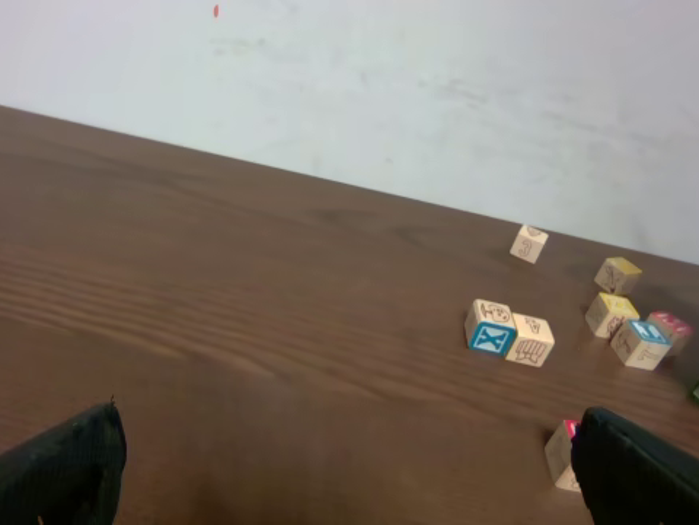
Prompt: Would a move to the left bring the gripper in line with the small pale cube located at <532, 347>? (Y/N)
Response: N

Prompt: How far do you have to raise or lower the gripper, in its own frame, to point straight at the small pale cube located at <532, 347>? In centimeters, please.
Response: down: 15.2 cm

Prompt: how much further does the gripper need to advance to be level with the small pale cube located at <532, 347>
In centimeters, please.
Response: 23.6 cm

